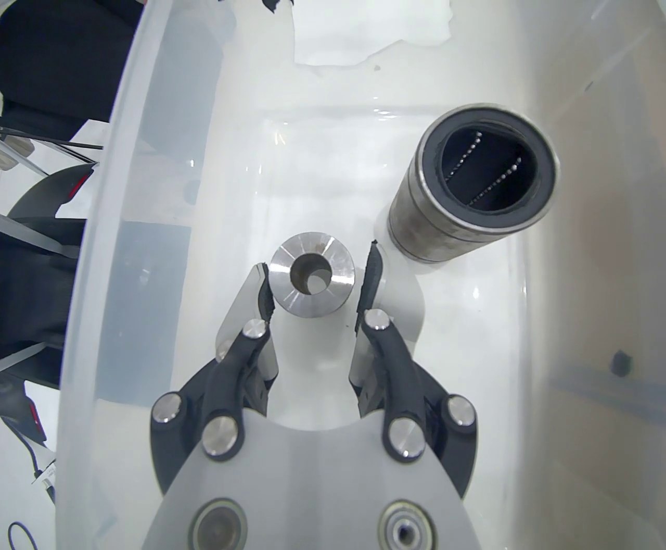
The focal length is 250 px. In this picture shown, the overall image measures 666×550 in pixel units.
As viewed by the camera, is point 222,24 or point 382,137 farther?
point 382,137

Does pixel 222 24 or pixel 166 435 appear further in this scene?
pixel 222 24

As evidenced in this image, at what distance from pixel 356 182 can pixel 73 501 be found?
0.601 feet

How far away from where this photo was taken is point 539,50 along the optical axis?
116mm

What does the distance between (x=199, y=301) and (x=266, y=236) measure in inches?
2.29

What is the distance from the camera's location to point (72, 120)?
39.3cm

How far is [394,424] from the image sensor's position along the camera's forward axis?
5.8 cm

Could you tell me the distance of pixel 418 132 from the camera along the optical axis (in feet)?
0.54

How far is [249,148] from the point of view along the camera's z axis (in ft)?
0.57

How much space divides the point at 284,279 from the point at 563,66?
0.579 ft

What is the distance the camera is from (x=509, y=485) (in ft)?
0.41

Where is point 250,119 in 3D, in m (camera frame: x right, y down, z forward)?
(-0.053, -0.103, 0.175)

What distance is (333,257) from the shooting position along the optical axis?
110mm

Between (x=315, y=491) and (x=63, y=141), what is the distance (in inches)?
26.49

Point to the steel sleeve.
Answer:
[312,281]

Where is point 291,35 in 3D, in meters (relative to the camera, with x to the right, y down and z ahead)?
(-0.017, -0.117, 0.122)

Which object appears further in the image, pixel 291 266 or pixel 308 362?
pixel 308 362

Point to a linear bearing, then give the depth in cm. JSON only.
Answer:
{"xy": [472, 187], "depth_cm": 11.9}

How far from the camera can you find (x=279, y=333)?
0.15 meters
